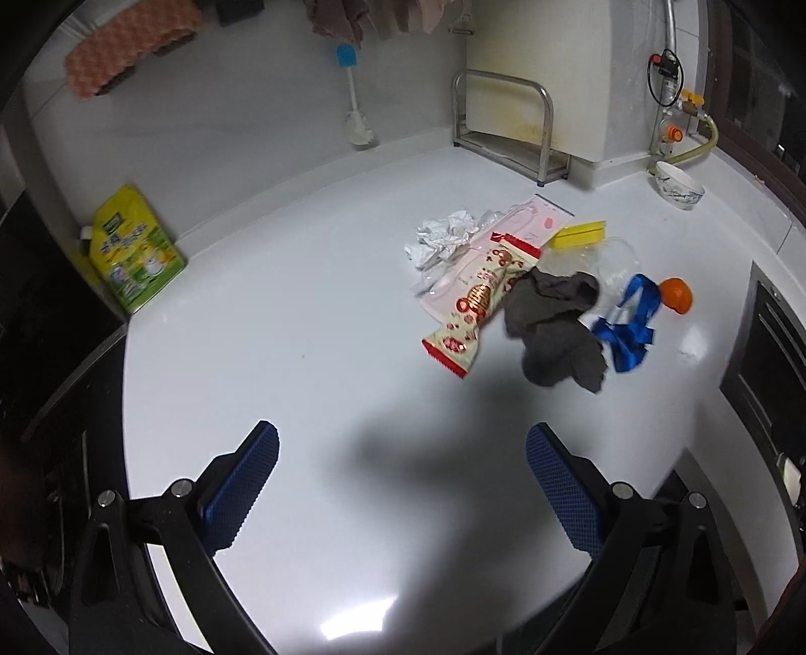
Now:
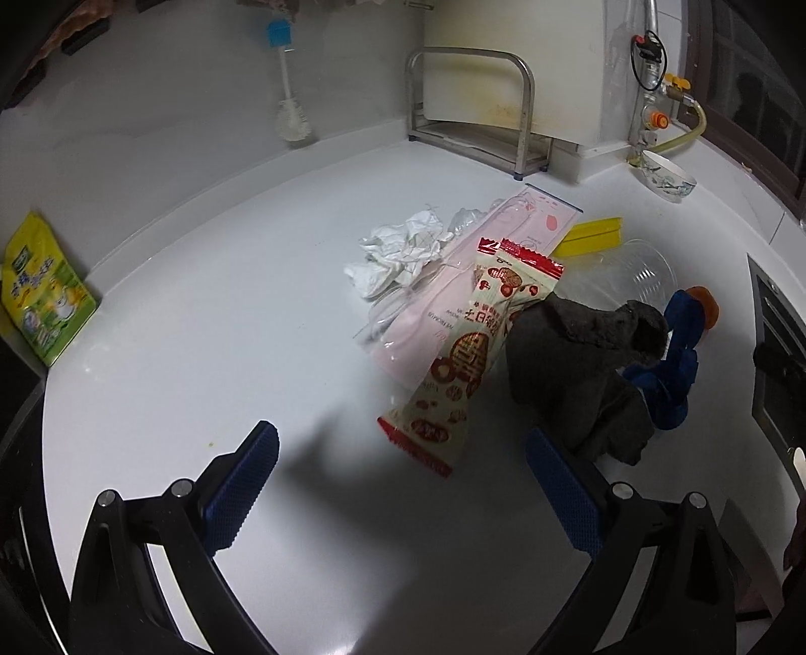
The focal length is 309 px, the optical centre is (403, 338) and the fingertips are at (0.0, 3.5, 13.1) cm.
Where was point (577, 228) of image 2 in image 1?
[566, 228]
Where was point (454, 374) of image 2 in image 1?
[469, 308]
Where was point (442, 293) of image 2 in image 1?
[468, 266]
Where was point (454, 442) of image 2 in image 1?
[469, 352]
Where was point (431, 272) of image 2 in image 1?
[462, 252]
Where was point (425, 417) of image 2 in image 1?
[451, 335]
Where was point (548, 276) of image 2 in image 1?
[532, 256]
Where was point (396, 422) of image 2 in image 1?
[434, 340]
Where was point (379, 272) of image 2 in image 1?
[428, 251]
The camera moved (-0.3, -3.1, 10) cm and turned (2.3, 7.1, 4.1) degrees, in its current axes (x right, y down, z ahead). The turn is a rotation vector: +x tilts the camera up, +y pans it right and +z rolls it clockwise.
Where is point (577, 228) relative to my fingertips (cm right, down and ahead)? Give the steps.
Match in image 1: (566, 228)
Lens distortion: noticeable, but triangulation still works here
Corrected for the turn = (566, 228) rotated by (-2.3, -7.1, -4.1) degrees = (511, 238)
Shift in x = 511 - 577 = -66 px
Pixels from centre = 511 - 403 = 108 px
Depth = (focal length * move right - pixels from centre * move ahead) / shift = (309 * (-0.3) - 108 * 10) / (-66) = (-92.7 - 1080) / (-66) = -1172.7 / (-66) = 17.8 cm
Right of the camera ~ 11.9 cm
Down from the camera ~ -7.4 cm
Offset = (right, down, depth) - fingertips = (11.9, -7.4, 17.8) - (0.0, 3.5, 13.1) = (11.9, -10.9, 4.7) cm
Would closing now pinch that exact spot? no
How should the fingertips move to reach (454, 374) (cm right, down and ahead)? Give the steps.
Match in image 1: (469, 308)
Lens distortion: small
Corrected for the turn = (469, 308) rotated by (-2.3, -7.1, -4.1) degrees = (428, 318)
Shift in y = 318 - 374 = -56 px
Pixels from centre = 318 - 338 = -20 px
Depth = (focal length * move down - pixels from centre * move ahead) / shift = (309 * (-3.1) - (-20) * 10) / (-56) = (-957.9 - (-200)) / (-56) = -757.9 / (-56) = 13.5 cm
Right of the camera = (x - centre x) * depth / focal length = (454 - 403) * 13.5 / 309 = 2.2 cm
Down from the camera = (y - centre y) * depth / focal length = (374 - 338) * 13.5 / 309 = 1.6 cm
Offset = (right, down, depth) - fingertips = (2.2, 1.6, 13.5) - (0.0, 3.5, 13.1) = (2.2, -1.9, 0.4) cm
Would closing now pinch that exact spot? maybe
